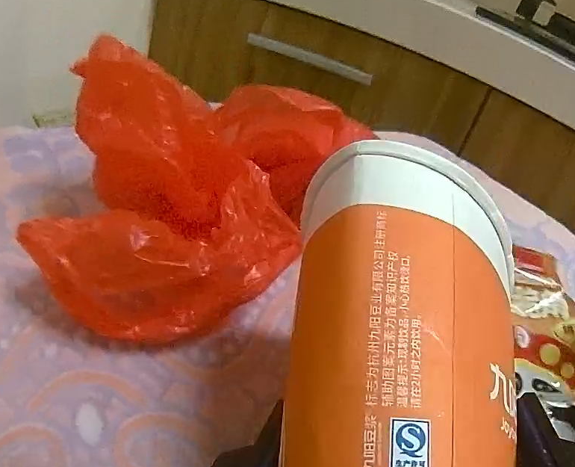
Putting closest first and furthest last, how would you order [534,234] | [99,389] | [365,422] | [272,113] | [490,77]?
[365,422], [99,389], [272,113], [534,234], [490,77]

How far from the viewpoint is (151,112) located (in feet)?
0.496

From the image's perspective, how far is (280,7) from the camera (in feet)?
1.425

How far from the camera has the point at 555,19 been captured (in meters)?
0.541

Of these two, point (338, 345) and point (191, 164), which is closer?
point (338, 345)

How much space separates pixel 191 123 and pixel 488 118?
32.9cm

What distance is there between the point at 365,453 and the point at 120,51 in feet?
0.491

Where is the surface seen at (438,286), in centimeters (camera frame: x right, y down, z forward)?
(3.2, 1.1, 9.5)

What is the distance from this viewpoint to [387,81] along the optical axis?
1.389 feet

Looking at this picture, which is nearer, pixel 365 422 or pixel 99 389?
pixel 365 422

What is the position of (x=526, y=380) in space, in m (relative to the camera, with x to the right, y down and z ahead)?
(0.103, 0.064, 0.173)

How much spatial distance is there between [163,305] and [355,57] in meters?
0.353

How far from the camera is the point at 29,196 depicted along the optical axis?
0.211m

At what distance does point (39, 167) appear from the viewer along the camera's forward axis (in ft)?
0.749

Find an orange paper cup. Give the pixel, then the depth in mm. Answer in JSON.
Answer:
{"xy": [402, 420], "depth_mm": 77}

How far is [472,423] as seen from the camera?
0.078 m

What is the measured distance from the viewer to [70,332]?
16.1cm

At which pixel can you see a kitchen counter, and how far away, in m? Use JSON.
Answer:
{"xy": [485, 31], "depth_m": 0.348}

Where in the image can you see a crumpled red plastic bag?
(171, 218)

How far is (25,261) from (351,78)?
0.352 m
